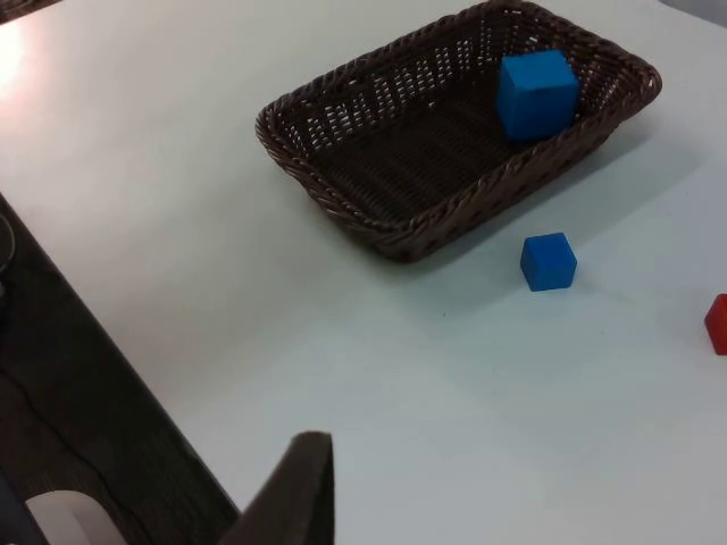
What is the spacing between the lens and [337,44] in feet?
2.467

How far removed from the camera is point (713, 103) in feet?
2.121

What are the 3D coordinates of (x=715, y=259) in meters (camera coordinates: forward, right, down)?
(0.524, 0.264, -0.024)

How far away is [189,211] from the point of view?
0.592 m

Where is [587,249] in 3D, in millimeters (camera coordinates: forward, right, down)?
(538, 174, -33)

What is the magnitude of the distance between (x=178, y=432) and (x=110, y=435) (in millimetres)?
961

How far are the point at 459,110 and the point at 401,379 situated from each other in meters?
0.293

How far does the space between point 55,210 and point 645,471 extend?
50.3 cm

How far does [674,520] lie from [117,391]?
119.8cm

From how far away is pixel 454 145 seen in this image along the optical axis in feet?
1.999

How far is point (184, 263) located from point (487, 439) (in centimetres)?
27.4

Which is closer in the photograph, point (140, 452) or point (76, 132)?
point (76, 132)

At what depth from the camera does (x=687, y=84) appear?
0.667 meters

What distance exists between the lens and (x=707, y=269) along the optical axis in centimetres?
51.8

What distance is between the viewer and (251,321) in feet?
1.668

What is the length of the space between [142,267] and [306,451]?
47.7 cm

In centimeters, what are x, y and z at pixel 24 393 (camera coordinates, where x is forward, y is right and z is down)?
(140.1, -67.7, 20.4)

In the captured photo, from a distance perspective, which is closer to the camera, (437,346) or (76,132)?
(437,346)

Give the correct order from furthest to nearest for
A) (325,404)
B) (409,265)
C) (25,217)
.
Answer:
(25,217), (409,265), (325,404)

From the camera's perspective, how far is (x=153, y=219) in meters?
0.588

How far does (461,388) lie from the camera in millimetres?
461

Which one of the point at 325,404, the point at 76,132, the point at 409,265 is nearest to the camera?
the point at 325,404

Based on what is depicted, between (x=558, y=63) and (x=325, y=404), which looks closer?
(x=325, y=404)
